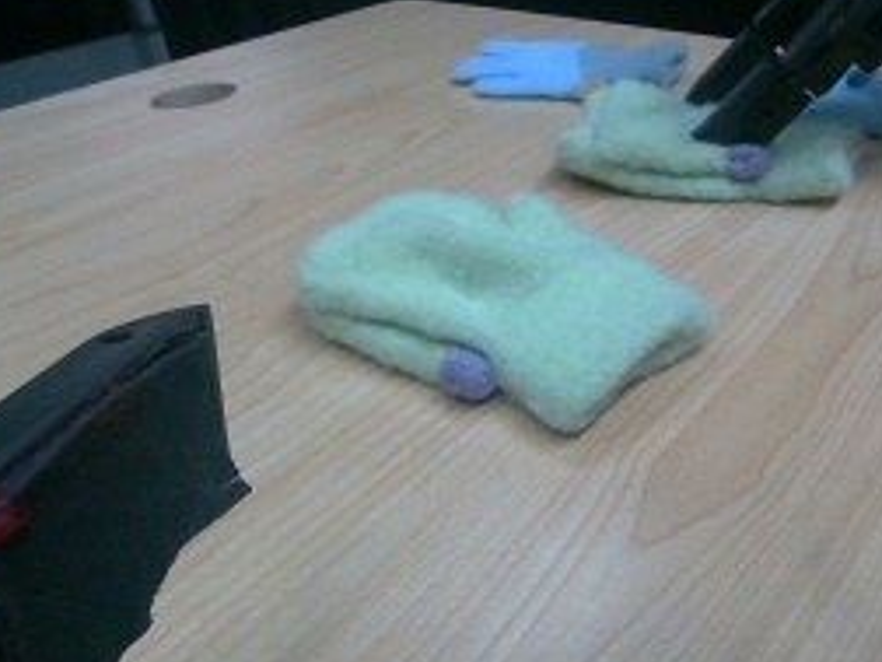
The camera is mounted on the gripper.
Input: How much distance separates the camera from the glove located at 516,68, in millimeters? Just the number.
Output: 429
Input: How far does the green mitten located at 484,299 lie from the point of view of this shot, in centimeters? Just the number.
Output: 21.1
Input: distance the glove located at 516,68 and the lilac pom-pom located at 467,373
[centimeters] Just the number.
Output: 27.8
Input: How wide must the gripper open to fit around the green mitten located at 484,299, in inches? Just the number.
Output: 4.2
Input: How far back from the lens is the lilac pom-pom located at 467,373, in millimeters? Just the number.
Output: 198
